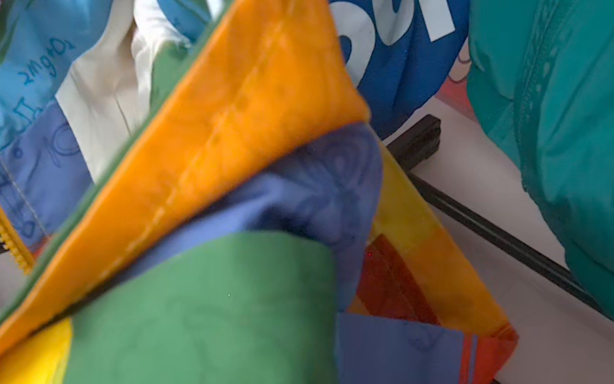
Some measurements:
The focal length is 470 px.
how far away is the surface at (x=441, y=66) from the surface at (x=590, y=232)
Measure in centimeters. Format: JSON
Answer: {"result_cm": 26.0}
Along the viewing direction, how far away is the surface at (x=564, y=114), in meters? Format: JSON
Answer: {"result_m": 0.290}
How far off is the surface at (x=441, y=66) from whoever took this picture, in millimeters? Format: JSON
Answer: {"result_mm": 502}
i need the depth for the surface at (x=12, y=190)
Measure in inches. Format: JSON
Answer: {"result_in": 7.9}
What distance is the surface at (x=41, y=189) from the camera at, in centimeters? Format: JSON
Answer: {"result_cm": 20.3}
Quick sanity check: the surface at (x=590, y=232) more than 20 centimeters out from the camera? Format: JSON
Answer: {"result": true}
